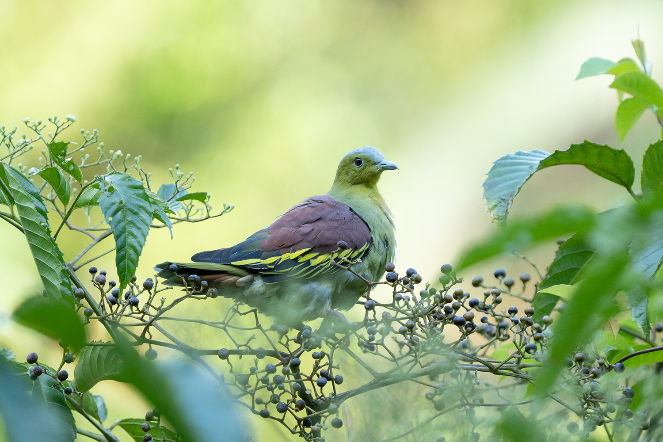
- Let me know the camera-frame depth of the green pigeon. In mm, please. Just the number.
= 669
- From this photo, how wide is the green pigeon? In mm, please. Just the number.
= 109
